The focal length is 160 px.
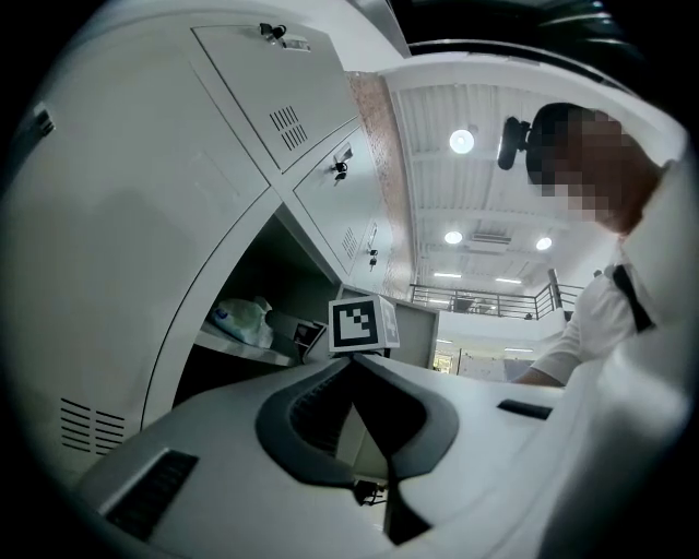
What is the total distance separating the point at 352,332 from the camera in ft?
0.615

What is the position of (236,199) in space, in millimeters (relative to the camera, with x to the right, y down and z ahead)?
(-137, -95, 164)

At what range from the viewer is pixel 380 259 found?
713mm

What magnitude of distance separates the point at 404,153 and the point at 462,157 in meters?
1.287

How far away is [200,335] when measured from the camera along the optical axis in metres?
0.174

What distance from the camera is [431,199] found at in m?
3.922

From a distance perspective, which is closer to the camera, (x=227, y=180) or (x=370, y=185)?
(x=227, y=180)

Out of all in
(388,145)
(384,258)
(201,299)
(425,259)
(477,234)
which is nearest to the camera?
(201,299)

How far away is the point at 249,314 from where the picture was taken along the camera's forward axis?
0.318 metres

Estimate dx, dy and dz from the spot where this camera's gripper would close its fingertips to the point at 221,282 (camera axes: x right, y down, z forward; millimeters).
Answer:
(-156, -49, 51)

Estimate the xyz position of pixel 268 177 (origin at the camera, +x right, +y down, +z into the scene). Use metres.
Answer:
(-0.116, -0.142, 0.197)

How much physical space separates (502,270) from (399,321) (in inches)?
265.39

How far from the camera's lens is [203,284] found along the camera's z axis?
0.143 m

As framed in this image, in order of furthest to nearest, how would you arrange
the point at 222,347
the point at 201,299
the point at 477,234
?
the point at 477,234
the point at 222,347
the point at 201,299

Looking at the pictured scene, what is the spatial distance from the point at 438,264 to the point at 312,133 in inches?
251.73

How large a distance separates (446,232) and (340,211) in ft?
17.425

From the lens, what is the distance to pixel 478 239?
4.168 m

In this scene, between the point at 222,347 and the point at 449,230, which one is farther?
the point at 449,230

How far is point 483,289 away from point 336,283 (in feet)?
21.192

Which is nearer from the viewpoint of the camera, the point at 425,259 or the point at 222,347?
the point at 222,347

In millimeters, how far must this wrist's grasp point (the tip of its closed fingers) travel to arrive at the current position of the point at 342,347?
78

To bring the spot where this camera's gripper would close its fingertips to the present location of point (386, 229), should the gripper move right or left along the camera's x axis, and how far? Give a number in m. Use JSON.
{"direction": "right", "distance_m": 0.162}

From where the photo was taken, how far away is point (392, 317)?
0.223 m

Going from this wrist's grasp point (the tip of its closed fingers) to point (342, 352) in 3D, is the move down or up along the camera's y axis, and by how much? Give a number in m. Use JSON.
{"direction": "down", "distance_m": 0.032}

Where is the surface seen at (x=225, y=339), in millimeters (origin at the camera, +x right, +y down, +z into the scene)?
(-199, 97, 217)

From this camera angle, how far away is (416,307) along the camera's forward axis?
39.7 centimetres

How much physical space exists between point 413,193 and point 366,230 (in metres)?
4.162
